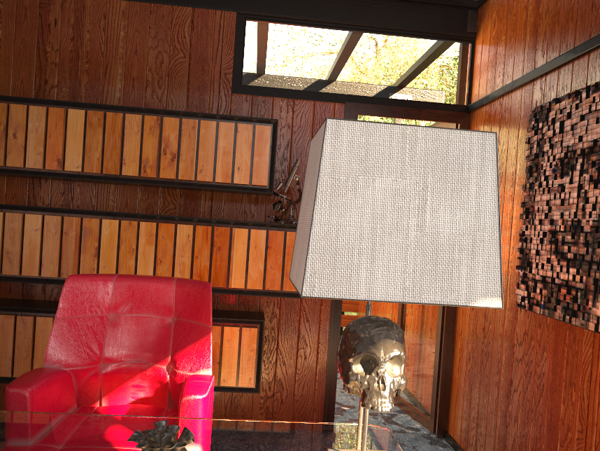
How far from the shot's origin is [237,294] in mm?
3251

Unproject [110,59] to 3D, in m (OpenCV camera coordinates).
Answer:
(-1.05, -0.92, 3.49)

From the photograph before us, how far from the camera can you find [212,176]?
127 inches

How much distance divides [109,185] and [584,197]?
246cm

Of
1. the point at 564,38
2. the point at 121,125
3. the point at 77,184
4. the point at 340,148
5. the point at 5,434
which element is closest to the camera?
the point at 340,148

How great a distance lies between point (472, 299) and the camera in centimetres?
95

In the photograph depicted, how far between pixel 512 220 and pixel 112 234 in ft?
6.52

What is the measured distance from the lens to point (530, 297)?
256 centimetres

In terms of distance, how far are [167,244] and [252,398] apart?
1048 mm

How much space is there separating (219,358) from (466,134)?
2.53 metres

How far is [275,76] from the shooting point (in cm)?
358

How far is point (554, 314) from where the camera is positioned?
91.6 inches

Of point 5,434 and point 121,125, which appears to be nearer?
point 5,434

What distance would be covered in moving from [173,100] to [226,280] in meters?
1.08

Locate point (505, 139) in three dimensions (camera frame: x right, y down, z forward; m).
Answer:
(1.03, -0.43, 3.09)

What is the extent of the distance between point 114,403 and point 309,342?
54.3 inches

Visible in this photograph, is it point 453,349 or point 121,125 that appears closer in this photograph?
point 121,125

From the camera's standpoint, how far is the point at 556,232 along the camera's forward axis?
7.83 ft

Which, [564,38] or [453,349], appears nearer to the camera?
[564,38]

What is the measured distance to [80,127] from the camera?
10.4 ft

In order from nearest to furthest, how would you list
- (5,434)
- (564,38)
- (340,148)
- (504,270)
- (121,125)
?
(340,148) < (5,434) < (564,38) < (504,270) < (121,125)

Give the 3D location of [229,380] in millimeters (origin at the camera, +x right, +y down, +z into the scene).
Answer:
(-366, 809, 3230)

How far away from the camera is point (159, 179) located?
3228mm
